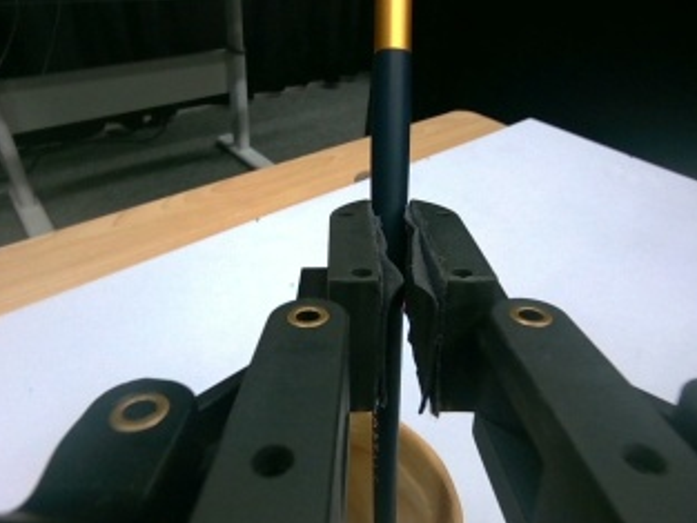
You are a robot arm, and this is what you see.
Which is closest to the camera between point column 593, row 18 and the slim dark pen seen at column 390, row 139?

slim dark pen seen at column 390, row 139

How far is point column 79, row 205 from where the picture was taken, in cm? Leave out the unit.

153.4

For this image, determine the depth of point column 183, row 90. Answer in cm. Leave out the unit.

167.9

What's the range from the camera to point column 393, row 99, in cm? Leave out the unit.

9.1

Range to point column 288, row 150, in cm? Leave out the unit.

198.5

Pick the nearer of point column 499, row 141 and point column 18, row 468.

point column 18, row 468

